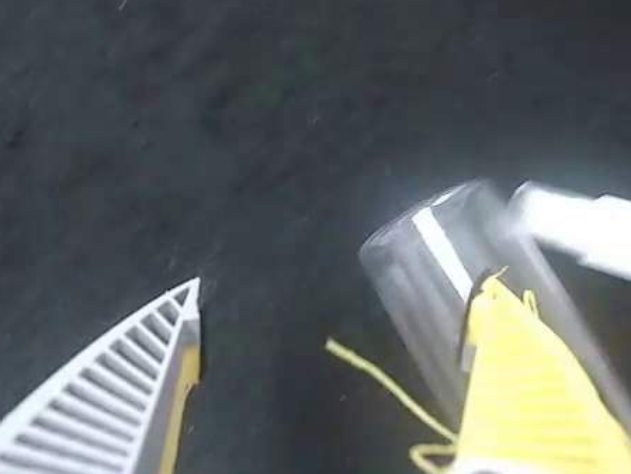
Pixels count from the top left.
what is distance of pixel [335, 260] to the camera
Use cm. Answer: 19.8 centimetres.
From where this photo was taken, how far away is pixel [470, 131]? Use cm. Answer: 22.4 centimetres.
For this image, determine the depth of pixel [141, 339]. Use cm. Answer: 10.9 centimetres.
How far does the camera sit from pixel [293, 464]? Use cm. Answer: 17.7 centimetres.
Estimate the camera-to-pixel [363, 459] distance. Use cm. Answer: 18.0 centimetres.
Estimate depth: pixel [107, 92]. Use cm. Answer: 20.0 centimetres.
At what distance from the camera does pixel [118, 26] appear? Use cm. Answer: 20.9 centimetres.
